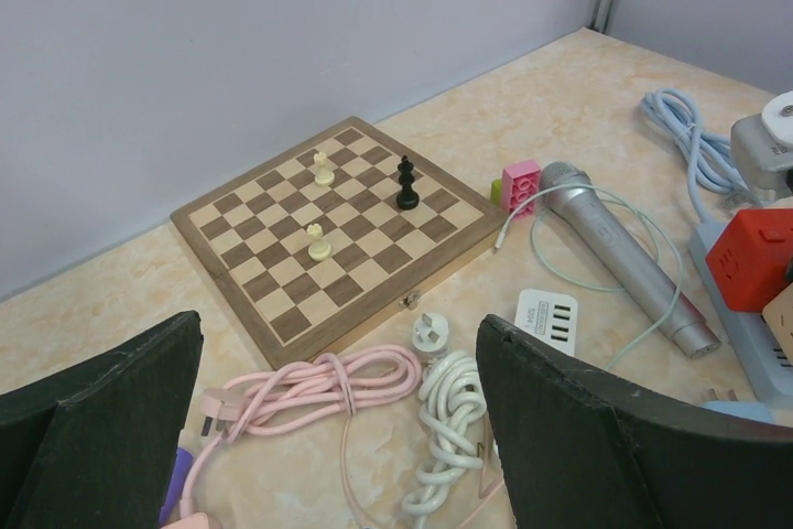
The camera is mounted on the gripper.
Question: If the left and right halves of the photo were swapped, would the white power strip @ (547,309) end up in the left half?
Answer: yes

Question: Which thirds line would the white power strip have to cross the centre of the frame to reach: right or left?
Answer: left

